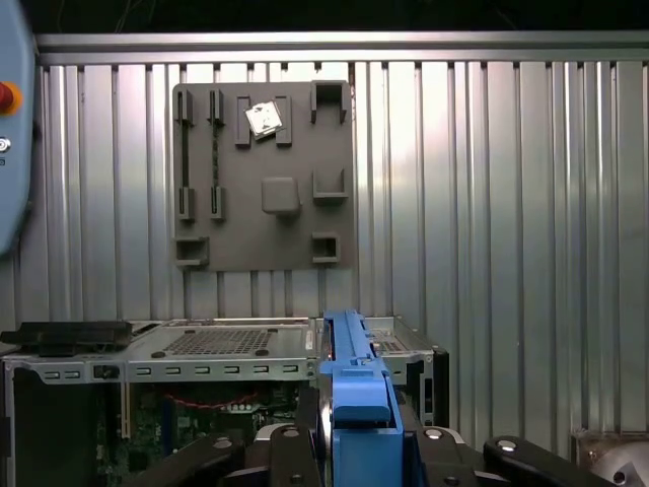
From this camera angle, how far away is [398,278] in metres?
0.48

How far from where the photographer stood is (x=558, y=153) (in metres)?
0.48

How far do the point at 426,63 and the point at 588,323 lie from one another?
1.219ft

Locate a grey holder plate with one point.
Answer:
(265,172)

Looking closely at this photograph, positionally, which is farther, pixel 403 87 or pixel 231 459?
pixel 403 87

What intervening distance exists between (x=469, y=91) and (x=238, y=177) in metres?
0.29

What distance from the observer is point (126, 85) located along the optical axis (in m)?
0.47

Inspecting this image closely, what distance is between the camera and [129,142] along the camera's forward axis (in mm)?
469

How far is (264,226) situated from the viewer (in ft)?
1.53

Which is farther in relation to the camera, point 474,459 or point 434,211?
point 434,211

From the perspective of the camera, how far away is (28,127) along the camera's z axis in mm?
434

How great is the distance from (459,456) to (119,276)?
1.513 feet

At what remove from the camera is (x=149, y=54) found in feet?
1.54

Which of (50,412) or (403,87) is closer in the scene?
(50,412)

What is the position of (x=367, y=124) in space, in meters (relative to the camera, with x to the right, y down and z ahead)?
(0.051, -0.149, 0.477)

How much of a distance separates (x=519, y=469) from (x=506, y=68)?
500mm

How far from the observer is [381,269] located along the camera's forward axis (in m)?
0.48

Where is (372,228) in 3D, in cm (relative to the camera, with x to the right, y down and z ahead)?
(5.7, -2.4, 47.9)
